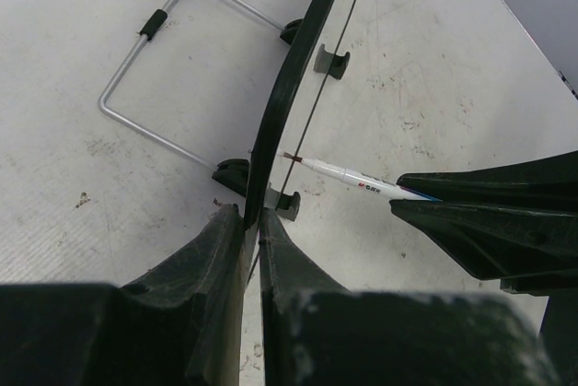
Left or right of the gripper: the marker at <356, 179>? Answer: right
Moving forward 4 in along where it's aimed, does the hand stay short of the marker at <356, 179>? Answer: no
